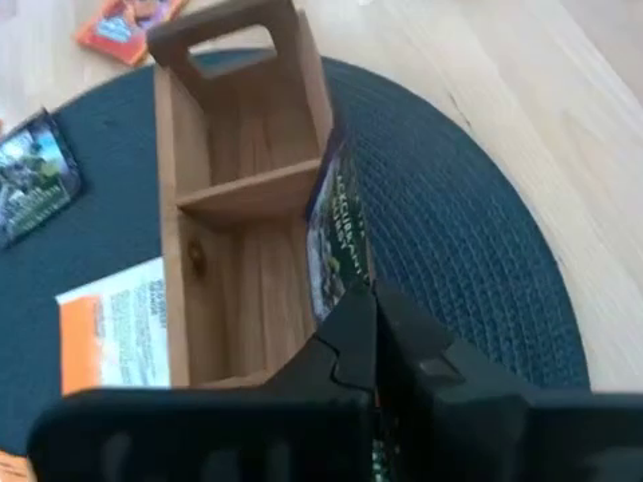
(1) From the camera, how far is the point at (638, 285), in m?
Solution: Approx. 0.178 metres.
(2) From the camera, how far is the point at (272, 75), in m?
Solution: Approx. 0.224 metres.
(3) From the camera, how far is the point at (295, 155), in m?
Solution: Approx. 0.229 metres.
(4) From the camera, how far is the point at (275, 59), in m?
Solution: Approx. 0.217 metres.
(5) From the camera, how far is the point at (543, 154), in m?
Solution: Approx. 0.207 metres.
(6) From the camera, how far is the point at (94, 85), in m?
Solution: Approx. 0.292 metres.
